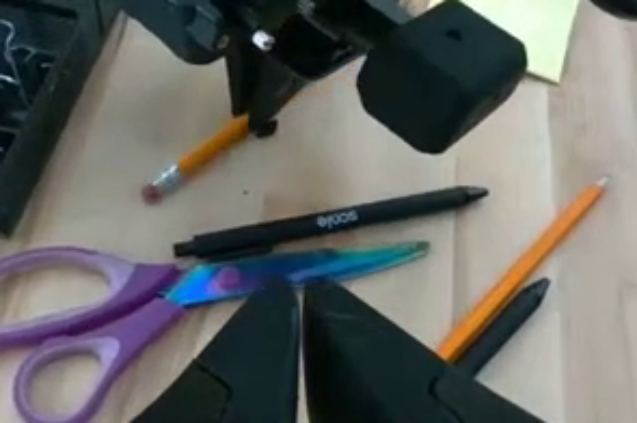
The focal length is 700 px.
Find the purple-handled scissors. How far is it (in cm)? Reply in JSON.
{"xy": [109, 329], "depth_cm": 27.8}
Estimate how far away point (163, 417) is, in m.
0.063
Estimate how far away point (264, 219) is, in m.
0.314
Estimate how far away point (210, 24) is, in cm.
21.2
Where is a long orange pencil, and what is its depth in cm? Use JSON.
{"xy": [469, 329], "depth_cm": 28.7}
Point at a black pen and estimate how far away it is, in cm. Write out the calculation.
Position in the image: (242, 240)
Opposite edges: (176, 253), (484, 196)
Apparent span = √((484 − 176)² + (253 − 196)²) = 313 px
Actual span ≈ 14.2 cm
Depth = focal length × actual span / apparent span = 700 × 14.2 / 313 = 31.8 cm
